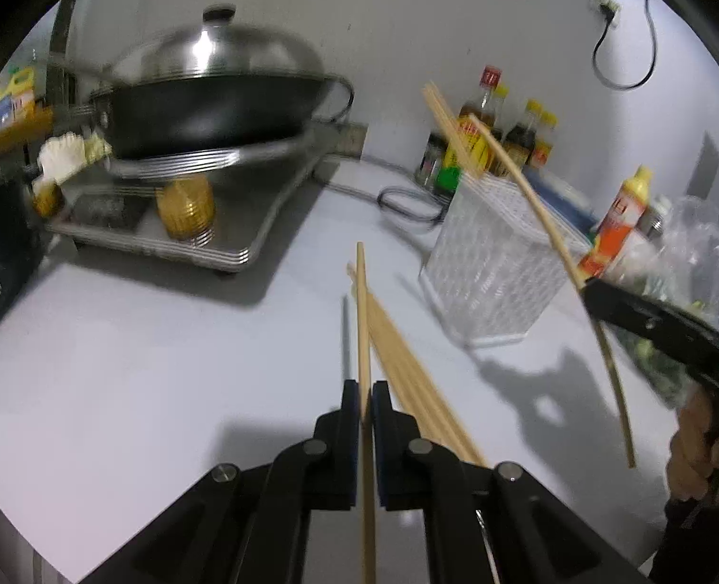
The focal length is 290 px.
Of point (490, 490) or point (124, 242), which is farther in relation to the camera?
point (124, 242)

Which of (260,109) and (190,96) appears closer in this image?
(190,96)

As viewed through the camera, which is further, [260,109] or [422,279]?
[422,279]

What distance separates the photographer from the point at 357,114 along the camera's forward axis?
51.3 cm

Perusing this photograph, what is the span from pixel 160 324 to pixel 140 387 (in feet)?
0.188

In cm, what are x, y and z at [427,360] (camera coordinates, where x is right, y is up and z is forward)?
(5.3, -5.3, 21.8)

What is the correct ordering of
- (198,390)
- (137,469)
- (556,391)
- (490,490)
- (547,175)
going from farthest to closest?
(547,175), (556,391), (198,390), (137,469), (490,490)

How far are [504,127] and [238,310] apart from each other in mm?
598

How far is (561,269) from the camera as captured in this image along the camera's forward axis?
0.193 m

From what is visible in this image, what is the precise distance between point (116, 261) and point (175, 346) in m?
0.153

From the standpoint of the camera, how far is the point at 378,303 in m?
0.253

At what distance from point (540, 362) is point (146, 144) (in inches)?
17.08

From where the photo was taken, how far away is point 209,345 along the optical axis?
0.189m

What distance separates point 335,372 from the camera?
0.643ft

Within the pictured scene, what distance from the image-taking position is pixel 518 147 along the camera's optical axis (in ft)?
1.469

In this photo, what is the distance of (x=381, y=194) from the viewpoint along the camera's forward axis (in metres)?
0.429

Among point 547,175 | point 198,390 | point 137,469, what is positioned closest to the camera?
point 137,469

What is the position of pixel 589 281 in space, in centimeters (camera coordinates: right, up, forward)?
(11.3, 0.8, 11.1)

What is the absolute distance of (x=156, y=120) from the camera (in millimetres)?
172

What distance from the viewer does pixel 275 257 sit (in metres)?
0.276

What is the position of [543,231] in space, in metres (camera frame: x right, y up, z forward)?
(0.177, 0.062, 0.239)

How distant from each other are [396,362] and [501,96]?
52.2cm

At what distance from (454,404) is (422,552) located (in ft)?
0.355
